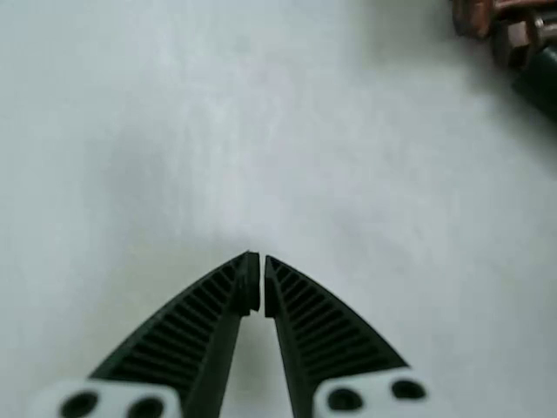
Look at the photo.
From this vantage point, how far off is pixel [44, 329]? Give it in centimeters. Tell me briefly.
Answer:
Approximately 17 cm.
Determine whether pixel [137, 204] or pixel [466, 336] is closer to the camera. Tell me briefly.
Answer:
Pixel [466, 336] is nearer.
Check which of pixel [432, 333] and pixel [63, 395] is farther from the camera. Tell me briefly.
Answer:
Pixel [432, 333] is more distant.
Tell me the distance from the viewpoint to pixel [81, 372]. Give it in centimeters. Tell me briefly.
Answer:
16 cm, roughly.
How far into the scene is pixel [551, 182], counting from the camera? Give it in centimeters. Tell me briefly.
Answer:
13 cm from the camera.
